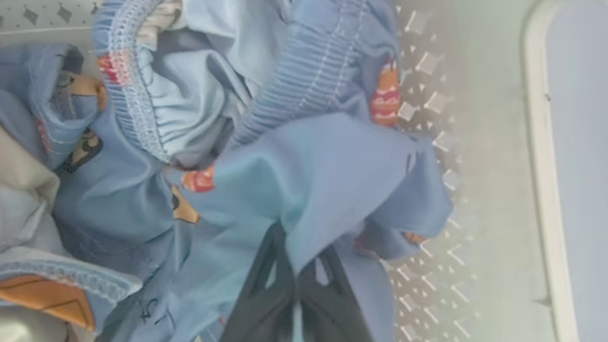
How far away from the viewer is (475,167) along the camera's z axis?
110 millimetres

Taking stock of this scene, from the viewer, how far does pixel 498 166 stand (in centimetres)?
10.5

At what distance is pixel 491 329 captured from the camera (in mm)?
119

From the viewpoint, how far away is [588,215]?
293mm

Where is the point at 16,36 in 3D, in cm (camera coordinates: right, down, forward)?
(-10.9, -5.1, 15.3)

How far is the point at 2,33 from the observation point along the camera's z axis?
14.9 centimetres

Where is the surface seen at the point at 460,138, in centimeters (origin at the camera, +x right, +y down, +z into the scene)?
(4.2, -0.9, 11.1)

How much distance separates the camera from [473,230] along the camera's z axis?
0.385 feet

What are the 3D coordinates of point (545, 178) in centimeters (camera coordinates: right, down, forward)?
(5.7, 0.2, 9.6)

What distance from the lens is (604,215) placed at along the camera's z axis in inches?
11.66

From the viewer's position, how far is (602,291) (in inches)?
11.86

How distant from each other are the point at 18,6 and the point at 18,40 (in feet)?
0.072

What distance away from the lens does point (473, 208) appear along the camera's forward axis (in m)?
0.115

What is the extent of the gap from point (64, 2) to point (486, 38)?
5.69 inches
